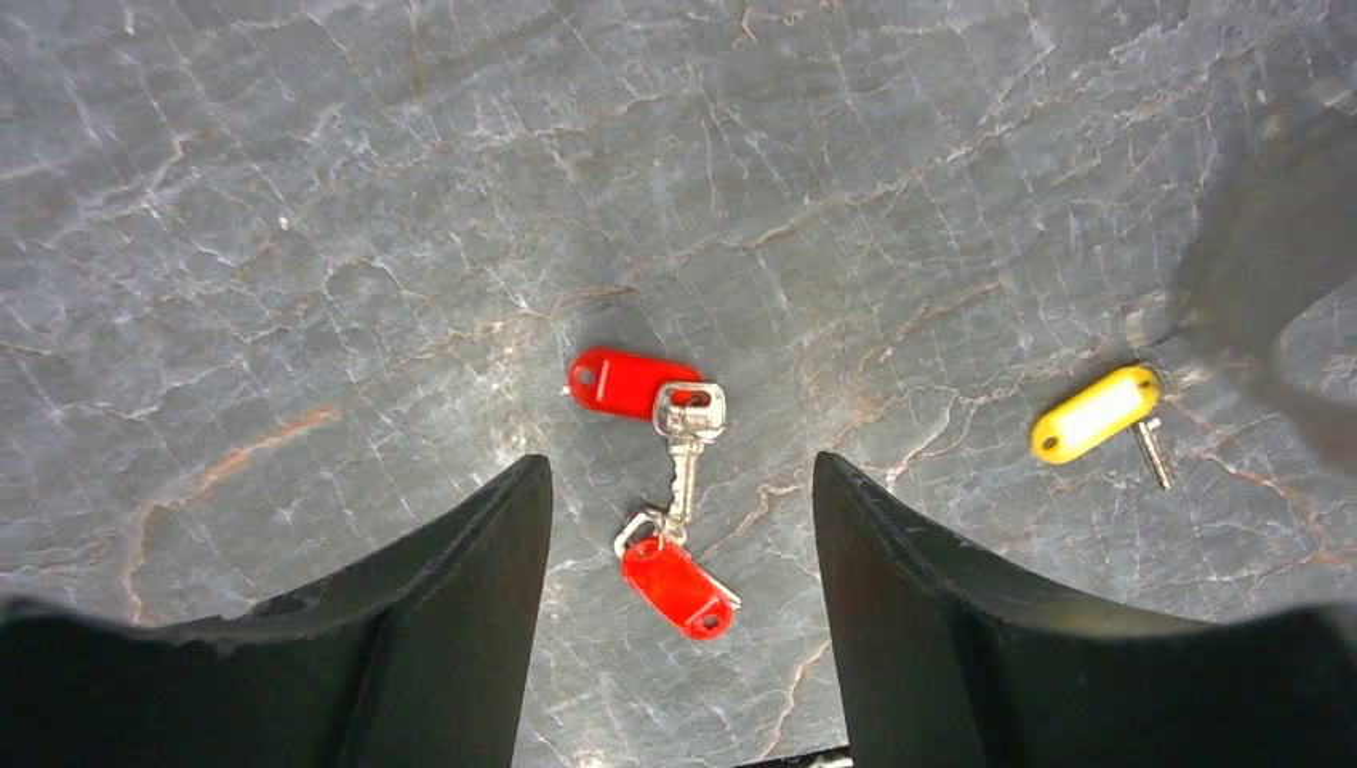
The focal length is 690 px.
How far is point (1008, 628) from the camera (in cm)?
6.3
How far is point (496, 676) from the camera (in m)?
0.11
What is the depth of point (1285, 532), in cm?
27.5
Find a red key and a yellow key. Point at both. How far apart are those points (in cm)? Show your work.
Red key: at (620, 380), depth: about 23.7 cm
Yellow key: at (1114, 404), depth: about 25.2 cm
Offset in the image plane: about 17.9 cm
Depth offset = 25.2 - 23.7 = 1.5 cm
Straight-line distance = sqrt(offset in the image plane^2 + depth offset^2) = sqrt(17.9^2 + 1.5^2) = 18.0 cm
